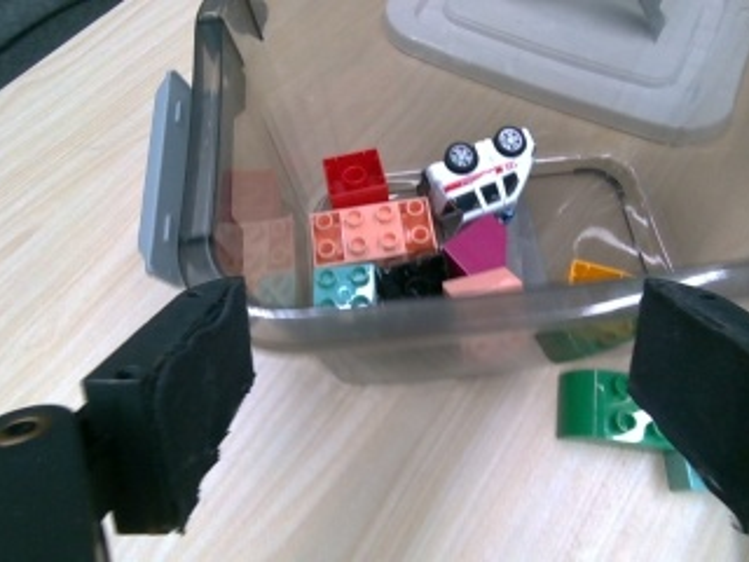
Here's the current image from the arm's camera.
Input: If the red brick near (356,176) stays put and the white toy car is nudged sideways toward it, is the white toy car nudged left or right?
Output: left
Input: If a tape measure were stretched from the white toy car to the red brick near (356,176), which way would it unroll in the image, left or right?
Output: left
